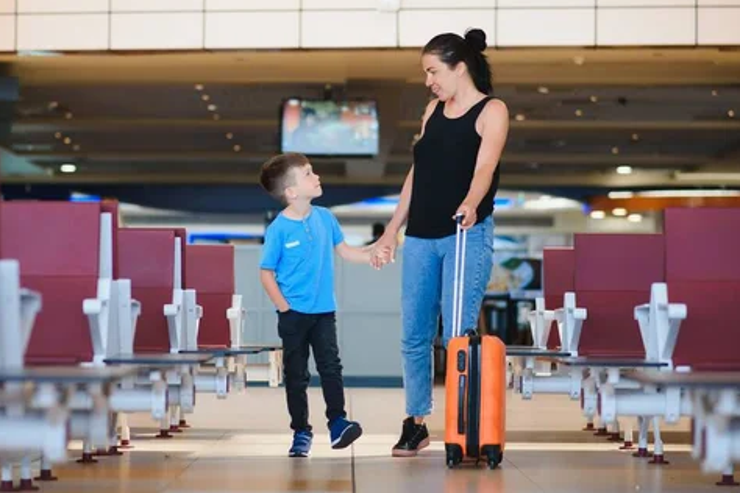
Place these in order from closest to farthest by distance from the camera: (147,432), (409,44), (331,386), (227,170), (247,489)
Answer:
(247,489) → (331,386) → (147,432) → (409,44) → (227,170)

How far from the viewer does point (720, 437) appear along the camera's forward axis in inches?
134

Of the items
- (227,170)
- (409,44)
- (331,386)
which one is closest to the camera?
(331,386)

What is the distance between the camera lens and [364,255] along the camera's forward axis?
6490 millimetres

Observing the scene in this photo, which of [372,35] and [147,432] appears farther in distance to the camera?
[372,35]

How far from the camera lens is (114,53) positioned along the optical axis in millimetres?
13794

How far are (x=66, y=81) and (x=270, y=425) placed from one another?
8.53m

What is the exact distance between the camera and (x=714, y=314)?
6032 millimetres

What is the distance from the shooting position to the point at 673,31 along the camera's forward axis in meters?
13.4

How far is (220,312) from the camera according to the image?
10224 mm

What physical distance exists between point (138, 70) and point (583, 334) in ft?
28.5

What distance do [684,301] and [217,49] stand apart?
8327 mm

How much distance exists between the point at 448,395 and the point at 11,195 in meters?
22.5

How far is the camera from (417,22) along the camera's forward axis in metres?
13.5

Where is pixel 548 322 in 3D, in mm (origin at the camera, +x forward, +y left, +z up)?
(9552, -1143, -484)

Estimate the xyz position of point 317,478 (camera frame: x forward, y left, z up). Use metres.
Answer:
(5.81, 0.20, -0.91)

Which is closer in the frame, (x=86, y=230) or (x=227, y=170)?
(x=86, y=230)

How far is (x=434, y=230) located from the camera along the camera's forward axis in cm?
633

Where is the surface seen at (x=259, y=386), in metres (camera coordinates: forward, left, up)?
(15.39, 1.14, -1.45)

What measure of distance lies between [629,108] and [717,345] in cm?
1366

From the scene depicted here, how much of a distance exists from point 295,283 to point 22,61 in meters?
9.15

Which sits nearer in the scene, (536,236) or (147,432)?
(147,432)

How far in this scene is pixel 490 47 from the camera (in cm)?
1342
